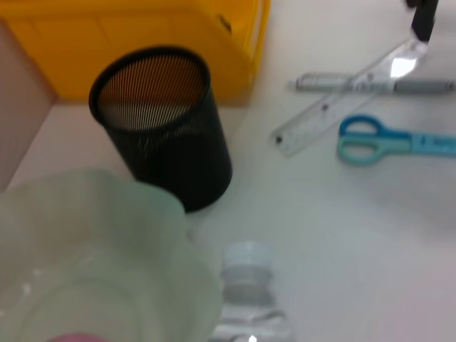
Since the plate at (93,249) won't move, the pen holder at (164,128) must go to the left in the image to meet it.
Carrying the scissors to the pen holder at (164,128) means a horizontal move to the left in the frame.
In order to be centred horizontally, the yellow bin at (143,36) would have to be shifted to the right.
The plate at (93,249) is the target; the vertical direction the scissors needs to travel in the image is down.
